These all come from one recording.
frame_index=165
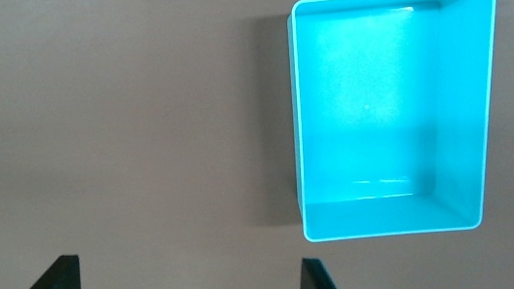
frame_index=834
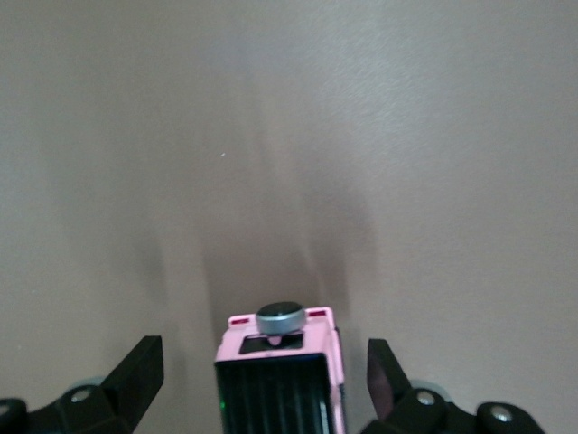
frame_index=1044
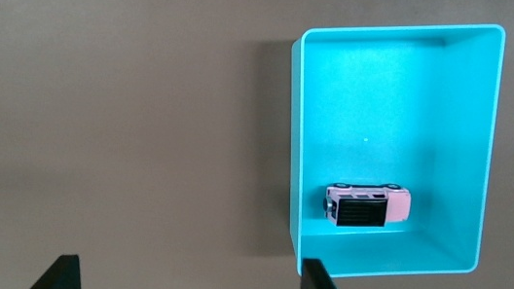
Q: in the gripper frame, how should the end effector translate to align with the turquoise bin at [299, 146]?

4.5in right, 0.1in up

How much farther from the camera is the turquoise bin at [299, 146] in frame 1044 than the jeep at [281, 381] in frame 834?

13.6in

